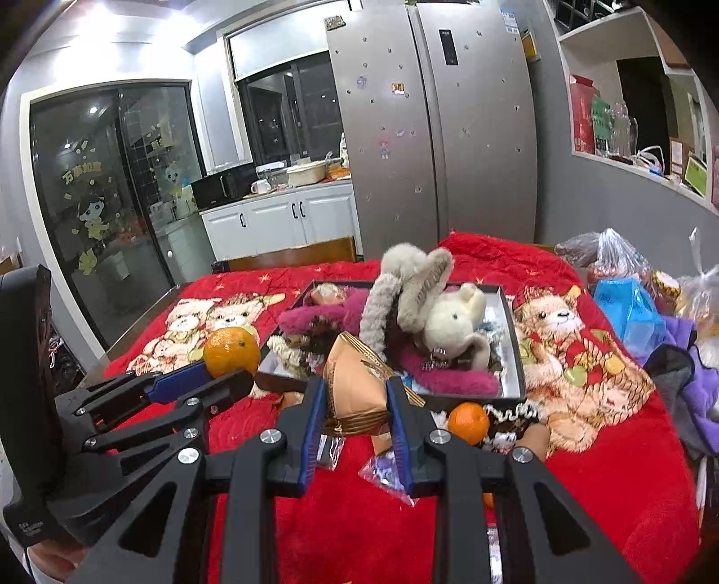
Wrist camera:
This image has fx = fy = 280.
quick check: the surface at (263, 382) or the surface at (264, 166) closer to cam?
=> The surface at (263, 382)
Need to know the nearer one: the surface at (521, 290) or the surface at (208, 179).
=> The surface at (521, 290)
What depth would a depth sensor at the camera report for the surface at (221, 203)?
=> 181.0 centimeters
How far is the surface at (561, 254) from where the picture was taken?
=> 53.9 centimeters
